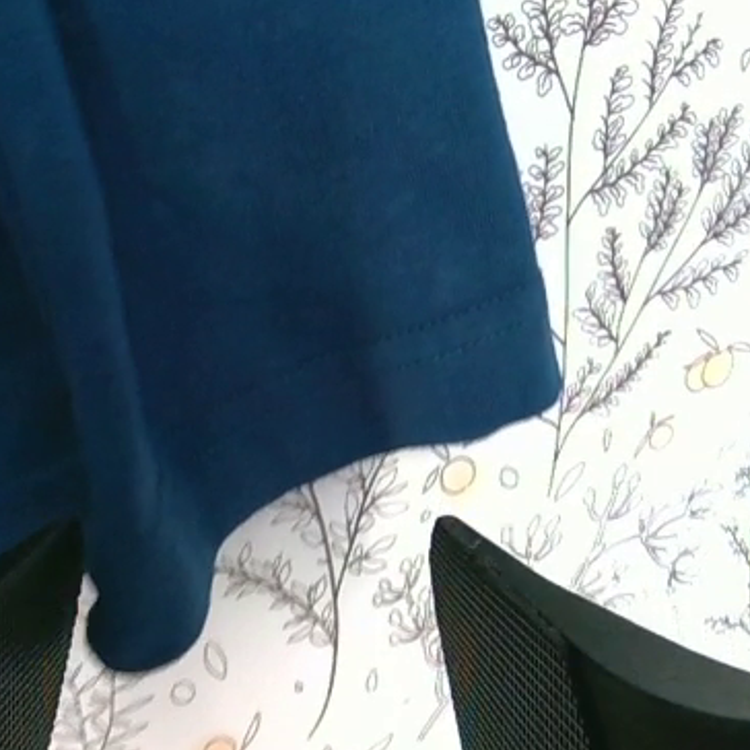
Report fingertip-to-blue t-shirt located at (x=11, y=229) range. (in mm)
67

